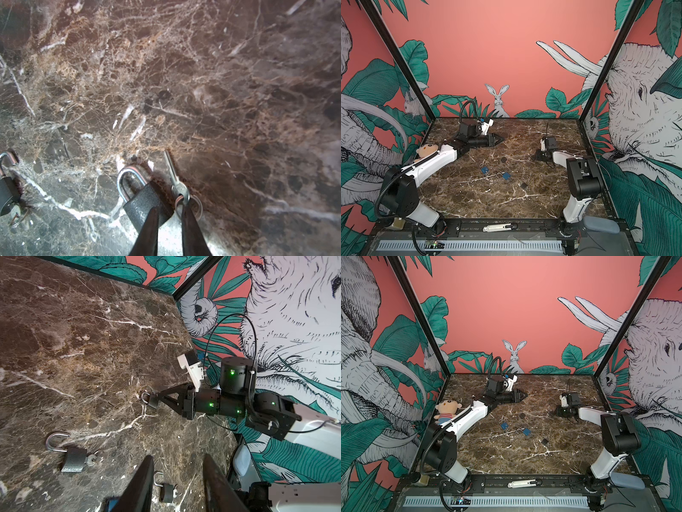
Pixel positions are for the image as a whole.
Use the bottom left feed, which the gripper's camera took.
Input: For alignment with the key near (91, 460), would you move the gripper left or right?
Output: Left
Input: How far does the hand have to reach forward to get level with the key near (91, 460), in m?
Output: About 0.103 m
